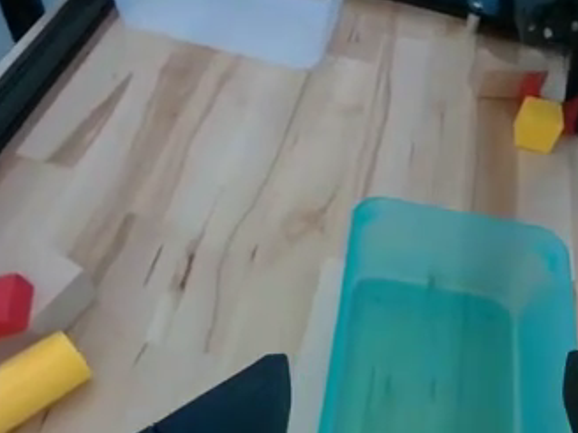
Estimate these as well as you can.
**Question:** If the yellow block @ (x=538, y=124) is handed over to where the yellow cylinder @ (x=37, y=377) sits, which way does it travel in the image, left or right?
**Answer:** left

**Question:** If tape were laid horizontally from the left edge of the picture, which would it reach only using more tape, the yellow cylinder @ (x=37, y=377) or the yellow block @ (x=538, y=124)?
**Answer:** the yellow block

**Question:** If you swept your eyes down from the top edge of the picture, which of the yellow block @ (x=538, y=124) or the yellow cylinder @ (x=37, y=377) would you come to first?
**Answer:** the yellow block

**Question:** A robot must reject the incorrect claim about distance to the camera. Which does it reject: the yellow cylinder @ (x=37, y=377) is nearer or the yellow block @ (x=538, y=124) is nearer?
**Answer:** the yellow block is nearer

